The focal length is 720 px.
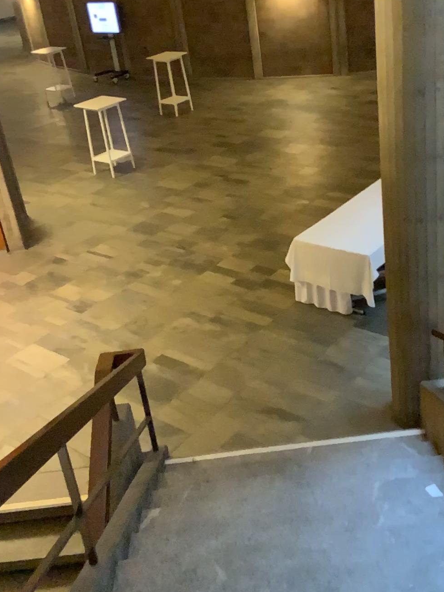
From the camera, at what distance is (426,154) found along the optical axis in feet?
14.4

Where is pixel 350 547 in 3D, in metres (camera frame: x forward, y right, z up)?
(3.50, 0.62, -1.19)

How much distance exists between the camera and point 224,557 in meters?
3.62

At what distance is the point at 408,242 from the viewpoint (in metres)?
4.68

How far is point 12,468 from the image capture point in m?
2.58

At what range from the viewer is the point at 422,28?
4.02 meters

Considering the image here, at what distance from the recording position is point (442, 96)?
4223 millimetres

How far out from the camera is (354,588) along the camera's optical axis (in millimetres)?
3100

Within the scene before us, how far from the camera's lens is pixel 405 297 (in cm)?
489

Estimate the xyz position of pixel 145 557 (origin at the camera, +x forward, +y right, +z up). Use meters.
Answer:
(3.76, -0.38, -1.31)

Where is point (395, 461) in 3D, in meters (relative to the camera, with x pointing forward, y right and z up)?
(4.72, 1.13, -1.07)

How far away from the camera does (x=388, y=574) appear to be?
10.5 ft
